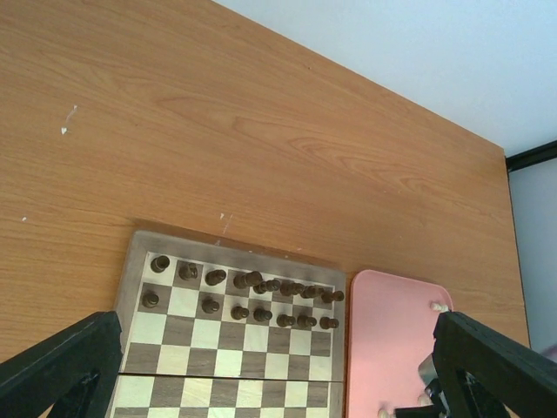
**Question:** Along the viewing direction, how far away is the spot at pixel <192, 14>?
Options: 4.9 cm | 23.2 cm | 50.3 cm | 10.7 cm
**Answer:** 50.3 cm

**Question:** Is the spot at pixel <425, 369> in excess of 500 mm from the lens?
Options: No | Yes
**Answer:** No

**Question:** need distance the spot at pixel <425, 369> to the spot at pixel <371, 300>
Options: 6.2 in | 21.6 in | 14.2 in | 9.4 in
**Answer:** 9.4 in

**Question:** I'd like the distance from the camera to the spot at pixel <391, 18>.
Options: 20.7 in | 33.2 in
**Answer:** 20.7 in

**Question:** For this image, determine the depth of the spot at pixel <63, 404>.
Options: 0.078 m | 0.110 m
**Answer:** 0.078 m

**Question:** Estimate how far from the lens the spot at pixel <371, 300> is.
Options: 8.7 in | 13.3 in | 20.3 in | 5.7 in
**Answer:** 20.3 in

